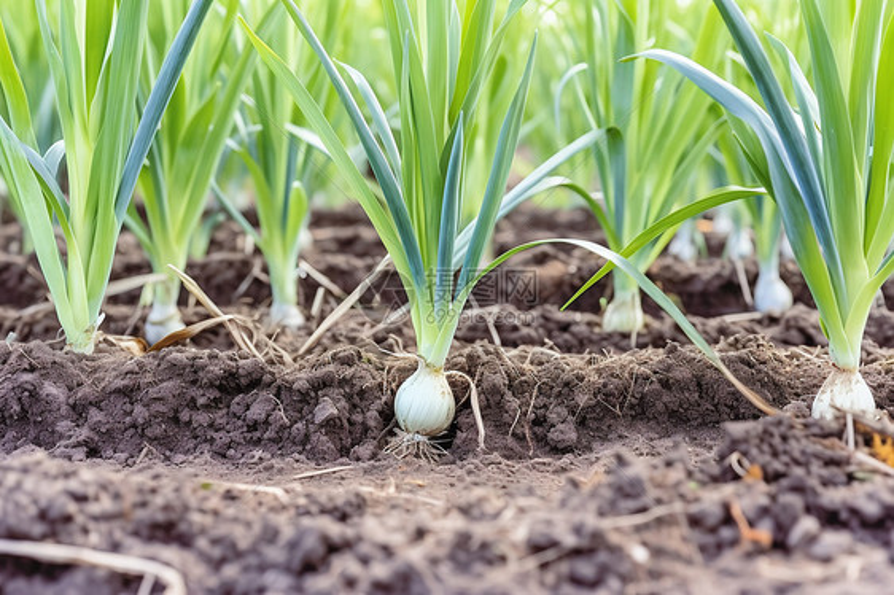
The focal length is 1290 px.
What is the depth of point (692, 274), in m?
1.572
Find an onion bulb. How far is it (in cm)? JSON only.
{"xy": [425, 401], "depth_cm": 108.2}
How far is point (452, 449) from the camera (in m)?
1.112
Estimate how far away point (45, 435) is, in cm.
109.4
